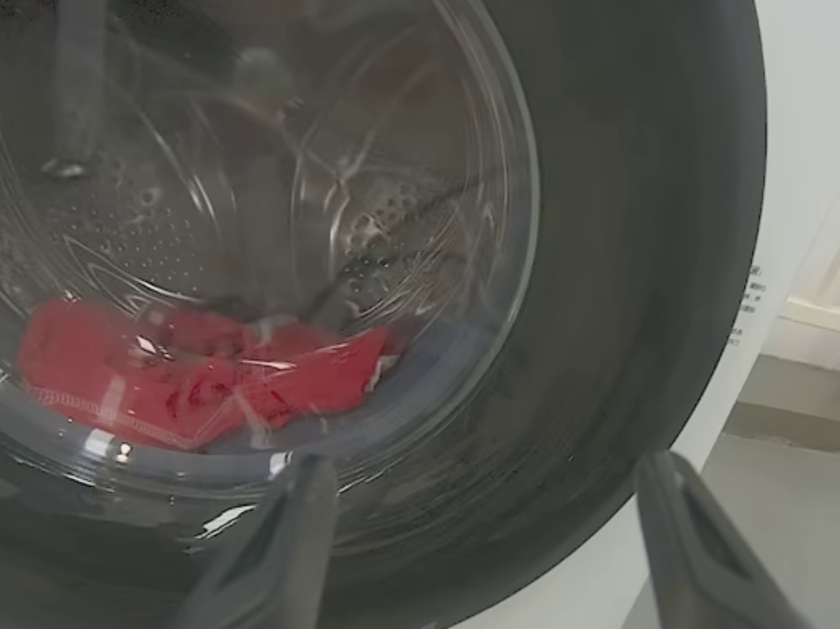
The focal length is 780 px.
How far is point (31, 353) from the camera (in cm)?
40.5
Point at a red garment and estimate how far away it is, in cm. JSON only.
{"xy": [176, 375], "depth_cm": 44.0}
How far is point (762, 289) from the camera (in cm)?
41.1
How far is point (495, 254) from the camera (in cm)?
39.0
